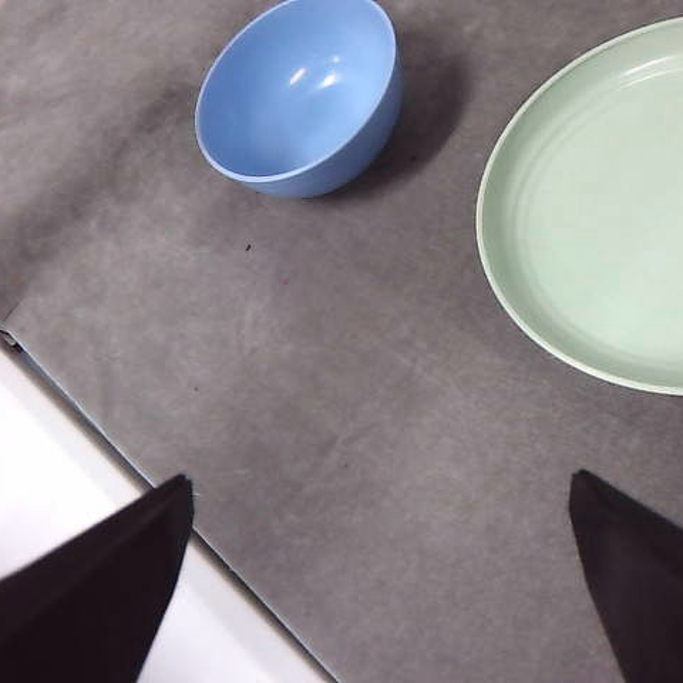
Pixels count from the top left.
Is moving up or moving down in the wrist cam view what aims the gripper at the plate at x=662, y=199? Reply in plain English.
Seen from the hand camera, aiming at the plate at x=662, y=199 calls for a shift up.
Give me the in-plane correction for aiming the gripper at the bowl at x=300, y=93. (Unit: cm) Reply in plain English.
To face the bowl at x=300, y=93 head-on, the hand should translate 5.6 cm left and 7.0 cm up.
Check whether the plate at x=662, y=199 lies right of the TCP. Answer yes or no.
Yes
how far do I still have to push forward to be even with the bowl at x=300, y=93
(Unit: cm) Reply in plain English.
Counting only the direction the gripper points, the bowl at x=300, y=93 is ahead of the jaw tips by 37.7 cm.
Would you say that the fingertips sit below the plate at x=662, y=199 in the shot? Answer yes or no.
Yes.
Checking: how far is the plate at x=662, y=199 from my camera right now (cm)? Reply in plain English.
In this image, the depth of the plate at x=662, y=199 is roughly 33.0 cm.
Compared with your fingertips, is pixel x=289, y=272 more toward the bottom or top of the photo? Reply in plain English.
Pixel x=289, y=272 is nearer the top of the photo than the fingertips.
